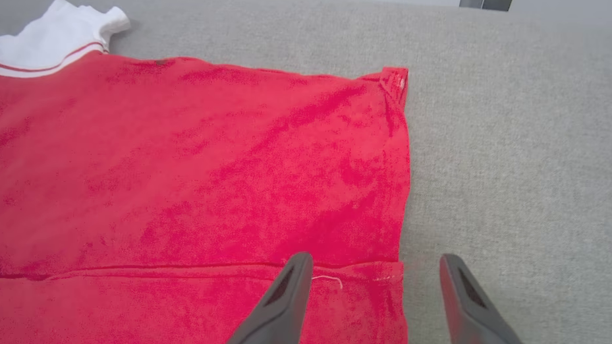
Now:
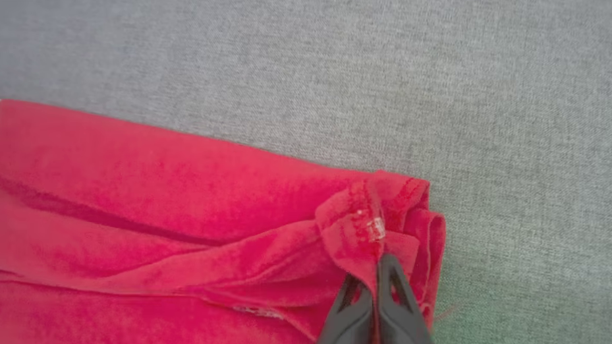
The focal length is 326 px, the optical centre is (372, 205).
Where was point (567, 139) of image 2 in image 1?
[480, 173]
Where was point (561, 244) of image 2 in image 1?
[479, 236]
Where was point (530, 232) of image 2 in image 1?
[460, 229]
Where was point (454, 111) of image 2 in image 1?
[409, 158]
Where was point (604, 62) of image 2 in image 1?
[501, 125]
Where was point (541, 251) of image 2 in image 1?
[467, 240]
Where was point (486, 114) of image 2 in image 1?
[429, 159]
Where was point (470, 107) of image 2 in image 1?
[419, 156]
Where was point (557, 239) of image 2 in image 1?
[477, 233]
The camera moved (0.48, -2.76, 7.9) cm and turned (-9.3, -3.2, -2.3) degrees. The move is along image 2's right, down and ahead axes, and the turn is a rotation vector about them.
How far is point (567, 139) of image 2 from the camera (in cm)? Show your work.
In image 1: (480, 173)
Lens distortion: small
Without the rotation = (480, 173) rotated by (9.3, 3.2, 2.3) degrees = (507, 122)
Shift in x = 507 - 567 = -60 px
Pixels from centre = 507 - 372 = 135 px
Depth = (focal length * move right - pixels from centre * move ahead) / shift = (326 * 0.48 - 135 * 7.9) / (-60) = (156.48 - 1066.5) / (-60) = -910.02 / (-60) = 15.2 cm
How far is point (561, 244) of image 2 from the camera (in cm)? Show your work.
In image 1: (479, 236)
Lens distortion: small
Without the rotation = (479, 236) rotated by (9.3, 3.2, 2.3) degrees = (499, 188)
Shift in x = 499 - 561 = -62 px
Pixels from centre = 499 - 372 = 127 px
Depth = (focal length * move right - pixels from centre * move ahead) / shift = (326 * 0.48 - 127 * 7.9) / (-62) = (156.48 - 1003.3) / (-62) = -846.82 / (-62) = 13.7 cm
